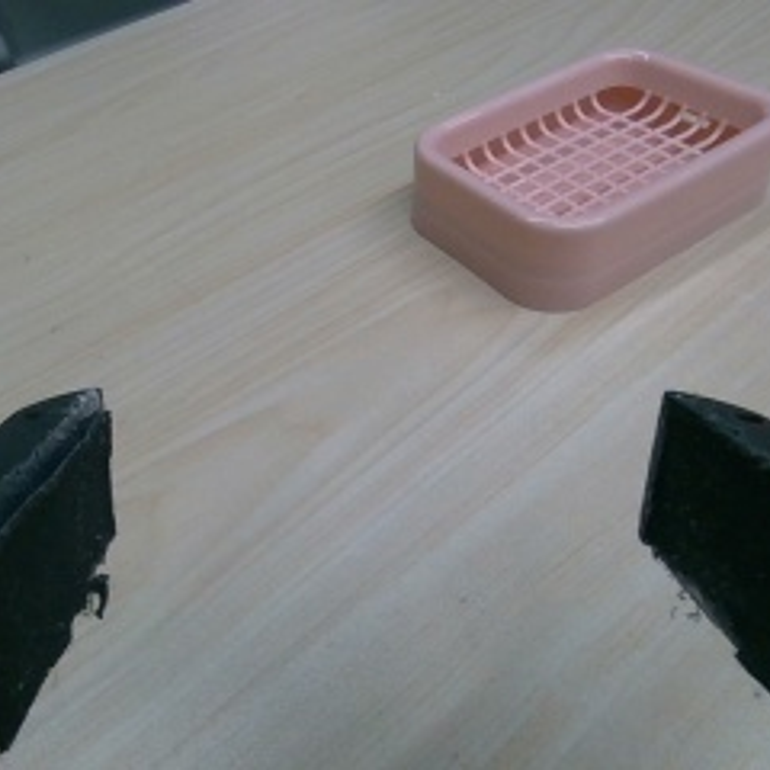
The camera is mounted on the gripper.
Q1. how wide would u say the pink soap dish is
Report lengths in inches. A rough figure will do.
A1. 5

